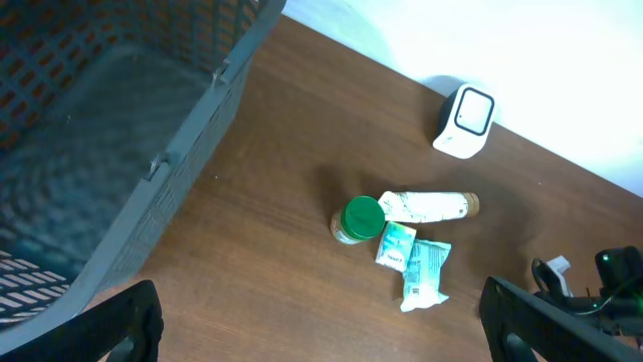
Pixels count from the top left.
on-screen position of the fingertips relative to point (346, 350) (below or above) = above
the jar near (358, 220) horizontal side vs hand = right
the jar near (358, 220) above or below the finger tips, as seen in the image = above
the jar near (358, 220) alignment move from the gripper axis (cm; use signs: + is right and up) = [5.3, -20.2]
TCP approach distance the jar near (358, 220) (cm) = 35.4
